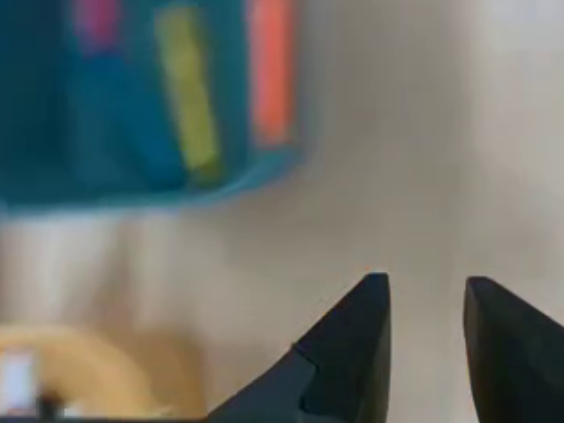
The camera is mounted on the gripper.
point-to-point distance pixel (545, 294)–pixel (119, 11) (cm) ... 25.2
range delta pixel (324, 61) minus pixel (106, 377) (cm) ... 5.4
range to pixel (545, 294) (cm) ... 25.1
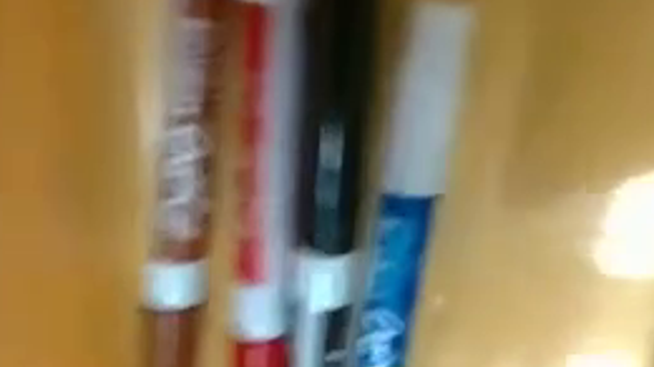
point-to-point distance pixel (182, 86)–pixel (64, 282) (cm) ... 4.0
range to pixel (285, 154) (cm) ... 12.8
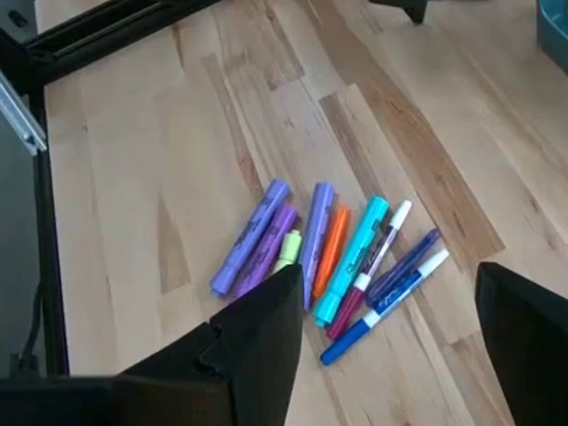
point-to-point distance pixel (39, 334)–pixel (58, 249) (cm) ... 8.8
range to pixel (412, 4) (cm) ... 39.8
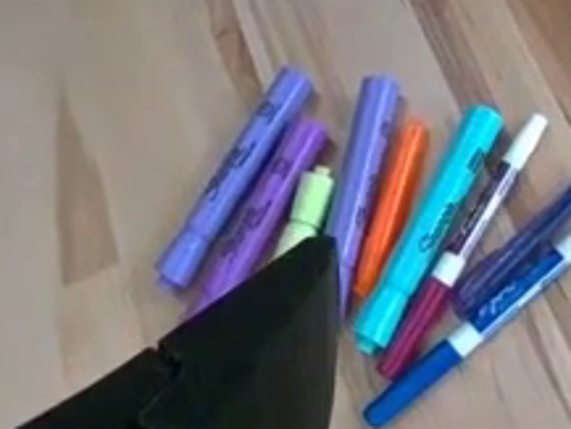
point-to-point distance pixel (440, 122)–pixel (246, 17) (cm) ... 13.0
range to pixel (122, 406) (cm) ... 6.9
